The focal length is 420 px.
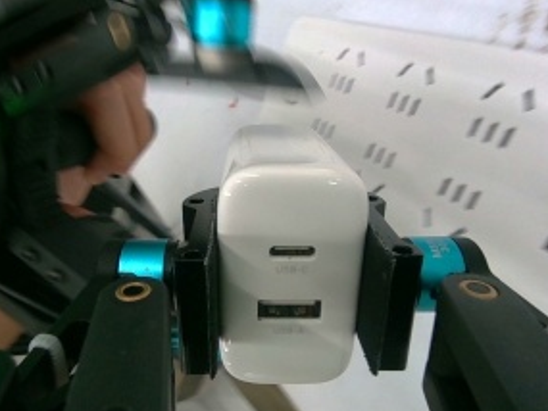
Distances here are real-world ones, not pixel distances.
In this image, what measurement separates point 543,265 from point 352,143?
97mm

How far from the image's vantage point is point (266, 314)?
9.0 cm

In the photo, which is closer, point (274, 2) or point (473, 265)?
point (473, 265)

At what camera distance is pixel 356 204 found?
3.32 inches

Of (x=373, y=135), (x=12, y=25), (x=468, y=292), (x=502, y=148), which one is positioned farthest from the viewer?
(x=373, y=135)

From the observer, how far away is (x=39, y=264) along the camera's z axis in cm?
11.9

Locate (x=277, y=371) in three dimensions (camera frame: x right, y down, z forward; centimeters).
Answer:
(0.1, 3.7, 9.4)

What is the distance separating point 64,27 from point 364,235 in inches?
3.72

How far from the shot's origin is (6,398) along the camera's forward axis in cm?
5.0

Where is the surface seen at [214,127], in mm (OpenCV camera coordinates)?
(-54, -70, 372)

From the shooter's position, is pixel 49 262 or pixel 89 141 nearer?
pixel 49 262

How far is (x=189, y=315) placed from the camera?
0.079 metres

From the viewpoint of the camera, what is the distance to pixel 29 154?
12.7 cm

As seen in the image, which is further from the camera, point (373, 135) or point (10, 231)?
point (373, 135)

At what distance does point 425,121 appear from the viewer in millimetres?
182

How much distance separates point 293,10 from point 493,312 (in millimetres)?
287

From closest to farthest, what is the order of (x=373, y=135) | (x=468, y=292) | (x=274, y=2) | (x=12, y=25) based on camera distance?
1. (x=468, y=292)
2. (x=12, y=25)
3. (x=373, y=135)
4. (x=274, y=2)

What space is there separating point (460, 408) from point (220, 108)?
1.084 feet

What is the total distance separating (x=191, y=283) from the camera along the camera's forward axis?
0.250 ft

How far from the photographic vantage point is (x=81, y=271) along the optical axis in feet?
0.394

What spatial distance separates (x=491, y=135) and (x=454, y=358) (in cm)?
11.5

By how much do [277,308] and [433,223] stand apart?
0.106 m

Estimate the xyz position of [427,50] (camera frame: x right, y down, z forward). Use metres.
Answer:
(0.066, -0.067, 0.185)
